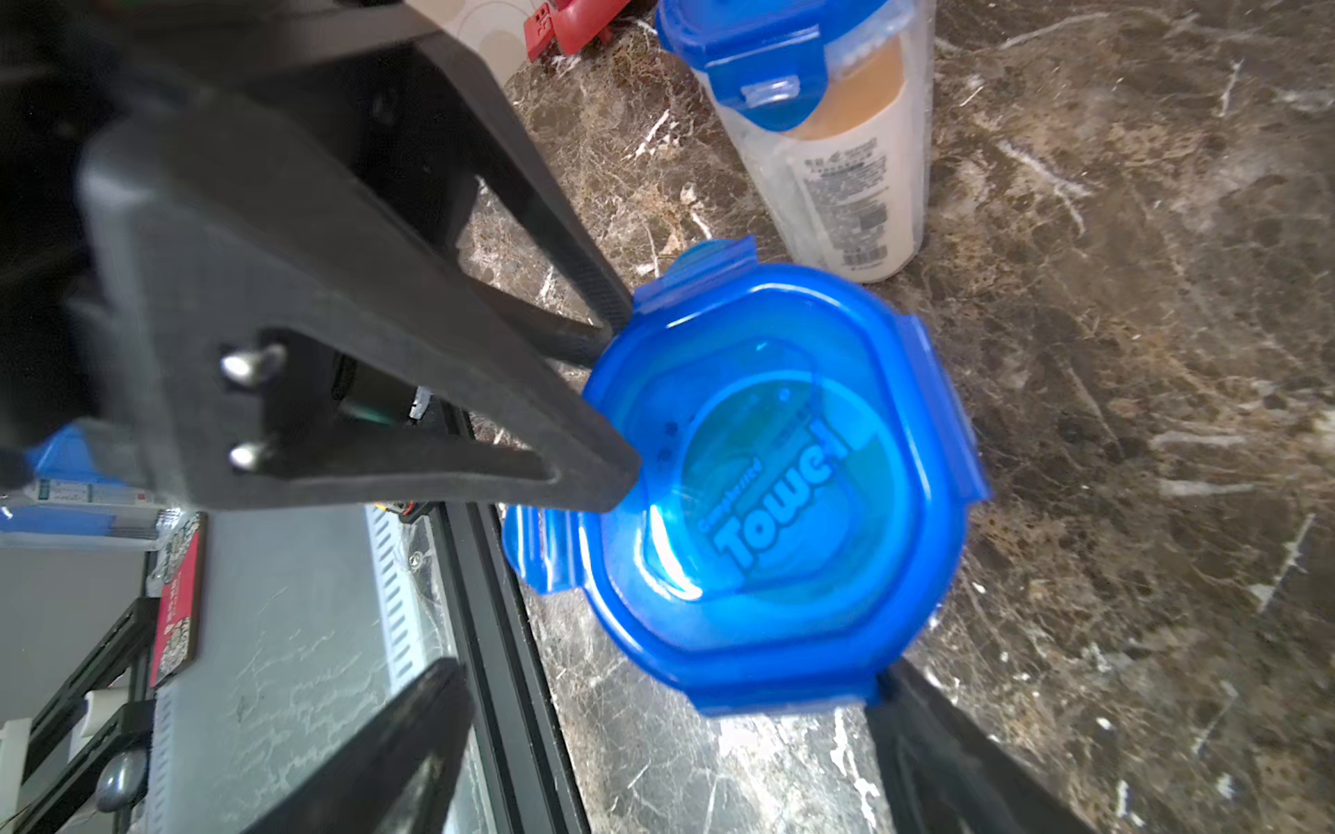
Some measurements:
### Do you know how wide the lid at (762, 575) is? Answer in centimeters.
8.3 cm

